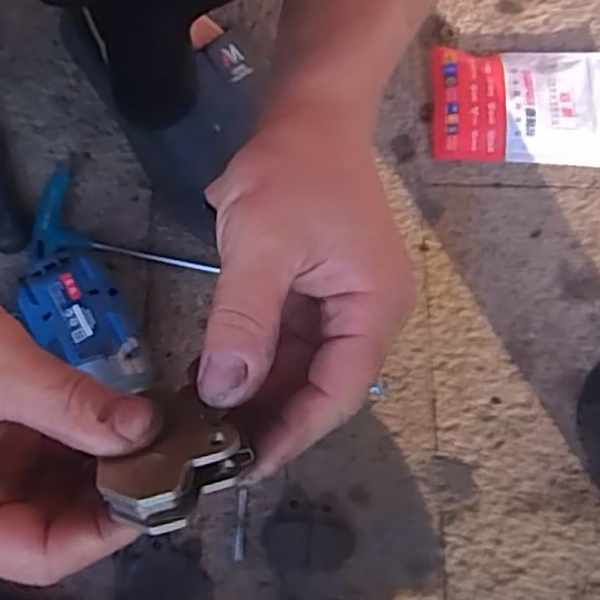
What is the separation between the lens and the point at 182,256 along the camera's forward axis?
0.543 meters

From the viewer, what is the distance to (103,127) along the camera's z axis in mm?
565

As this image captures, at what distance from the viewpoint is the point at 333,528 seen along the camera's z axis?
481mm

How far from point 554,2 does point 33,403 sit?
570 millimetres

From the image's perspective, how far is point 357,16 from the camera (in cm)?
27.5

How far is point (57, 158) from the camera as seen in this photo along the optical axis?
553mm

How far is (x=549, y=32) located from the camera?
61.8 cm

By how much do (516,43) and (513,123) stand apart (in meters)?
0.083

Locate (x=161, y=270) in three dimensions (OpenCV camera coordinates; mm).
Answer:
(-102, -22, 536)

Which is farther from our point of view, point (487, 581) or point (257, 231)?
point (487, 581)

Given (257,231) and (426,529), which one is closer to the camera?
(257,231)

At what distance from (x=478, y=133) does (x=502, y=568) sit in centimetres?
31.1

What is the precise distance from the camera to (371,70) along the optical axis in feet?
0.887

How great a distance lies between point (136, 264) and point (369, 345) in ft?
1.057

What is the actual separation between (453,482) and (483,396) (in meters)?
0.061

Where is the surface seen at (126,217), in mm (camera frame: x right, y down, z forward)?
(-129, -62, 543)

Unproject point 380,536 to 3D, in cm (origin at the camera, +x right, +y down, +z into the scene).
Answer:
(5.0, 15.1, 49.0)

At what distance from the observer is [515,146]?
579mm

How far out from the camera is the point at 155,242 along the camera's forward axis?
1.780 feet

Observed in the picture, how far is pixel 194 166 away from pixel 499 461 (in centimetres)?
29.1
